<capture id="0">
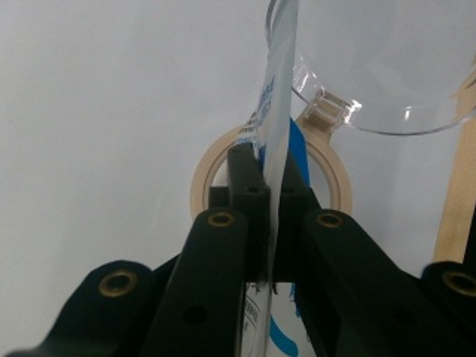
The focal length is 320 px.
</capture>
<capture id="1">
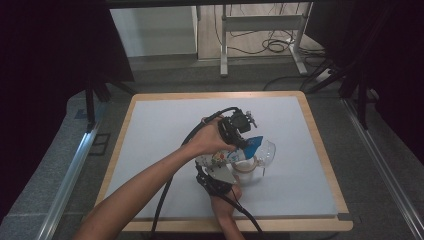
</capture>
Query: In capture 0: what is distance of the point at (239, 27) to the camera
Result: approx. 270 mm
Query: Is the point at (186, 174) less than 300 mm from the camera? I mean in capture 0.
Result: yep
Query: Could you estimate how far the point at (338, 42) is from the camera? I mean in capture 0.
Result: approx. 272 mm
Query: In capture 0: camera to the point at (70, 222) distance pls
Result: approx. 246 mm
